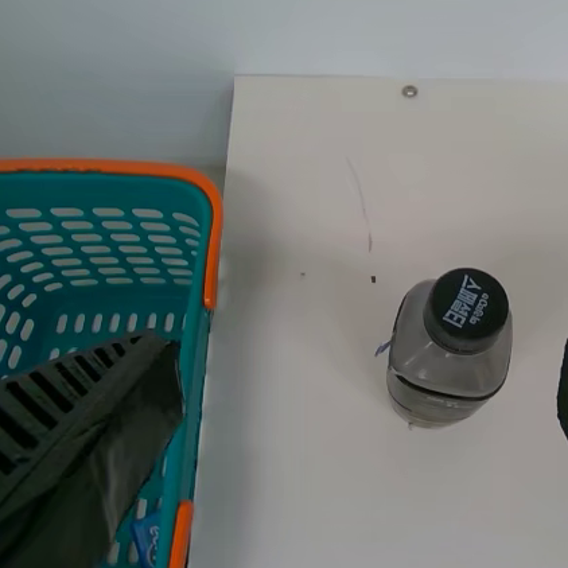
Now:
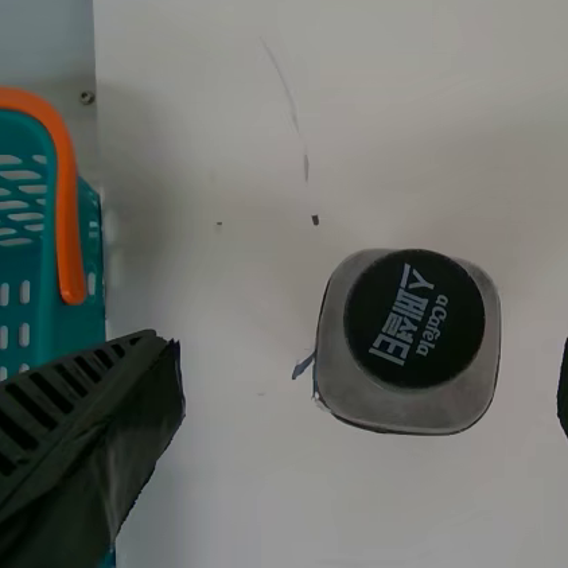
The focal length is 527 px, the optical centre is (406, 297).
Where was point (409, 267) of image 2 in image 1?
[468, 276]
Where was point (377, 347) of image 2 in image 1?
[447, 317]
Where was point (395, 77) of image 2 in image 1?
[438, 187]
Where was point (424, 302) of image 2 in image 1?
[475, 296]
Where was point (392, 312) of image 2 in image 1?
[456, 299]
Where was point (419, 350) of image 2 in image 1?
[470, 321]
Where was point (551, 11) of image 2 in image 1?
[550, 155]
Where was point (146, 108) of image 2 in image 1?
[259, 190]
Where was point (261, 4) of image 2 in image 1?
[348, 131]
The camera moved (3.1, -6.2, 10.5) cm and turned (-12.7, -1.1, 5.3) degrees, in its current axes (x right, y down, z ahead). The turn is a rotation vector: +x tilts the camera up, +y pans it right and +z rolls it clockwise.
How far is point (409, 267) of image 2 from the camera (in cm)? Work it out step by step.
Same point in image 1: (468, 276)
Lens distortion: small
Without the rotation = (468, 276) rotated by (12.7, 1.1, -5.3) degrees = (473, 149)
Disparity in y = 149 − 267 = -118 px
Pixels from centre = 149 − 297 = -148 px
Depth = (focal length × move down − pixels from centre × move ahead) / disparity = (527 × (-6.2) − (-148) × 10.5) / (-118) = (-3267.4 − (-1554)) / (-118) = -1713.4 / (-118) = 14.5 cm
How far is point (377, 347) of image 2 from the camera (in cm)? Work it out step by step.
Same point in image 1: (447, 317)
Lens distortion: small
Without the rotation = (447, 317) rotated by (12.7, 1.1, -5.3) degrees = (454, 195)
Disparity in y = 195 − 347 = -152 px
Pixels from centre = 195 − 297 = -102 px
Depth = (focal length × move down − pixels from centre × move ahead) / disparity = (527 × (-6.2) − (-102) × 10.5) / (-152) = (-3267.4 − (-1071)) / (-152) = -2196.4 / (-152) = 14.5 cm
